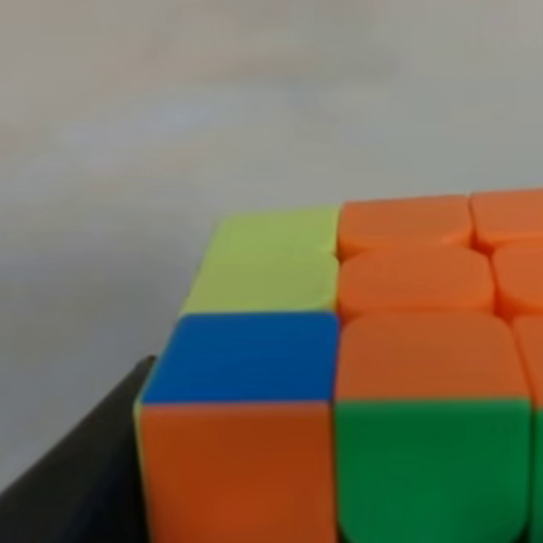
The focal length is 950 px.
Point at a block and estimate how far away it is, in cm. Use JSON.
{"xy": [431, 399], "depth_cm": 8.5}
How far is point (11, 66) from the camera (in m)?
0.289
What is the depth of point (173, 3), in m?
0.284
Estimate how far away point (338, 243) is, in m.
0.119
